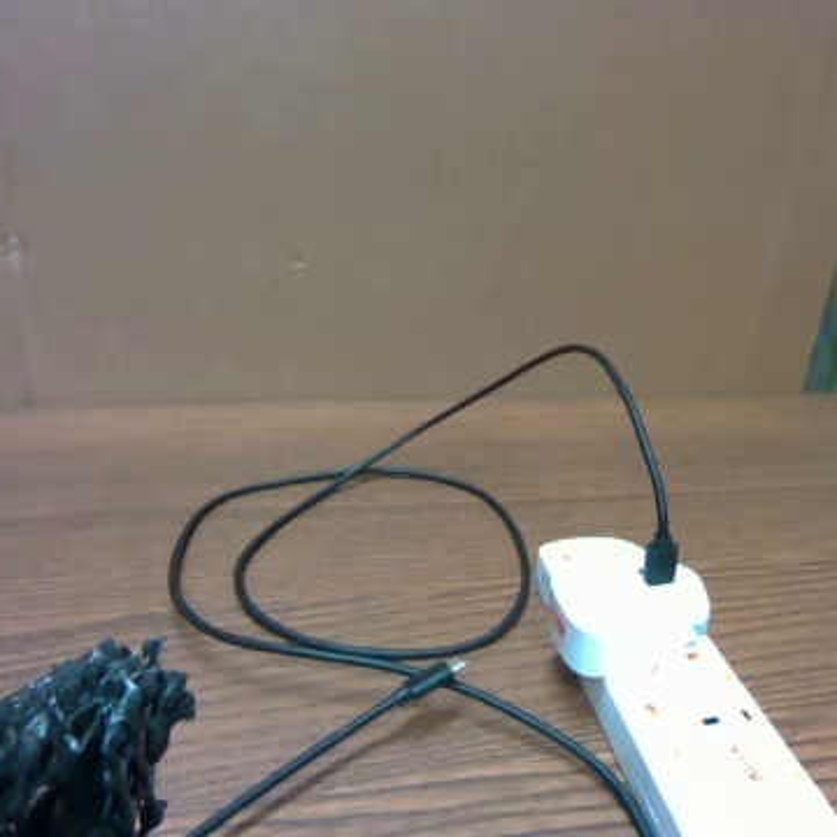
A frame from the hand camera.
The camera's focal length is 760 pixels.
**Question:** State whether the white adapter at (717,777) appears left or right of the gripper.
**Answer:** Right

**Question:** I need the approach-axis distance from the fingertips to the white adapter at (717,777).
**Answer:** Approximately 127 millimeters

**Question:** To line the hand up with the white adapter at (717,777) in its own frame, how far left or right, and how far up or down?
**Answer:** 68 millimeters right / 168 millimeters down

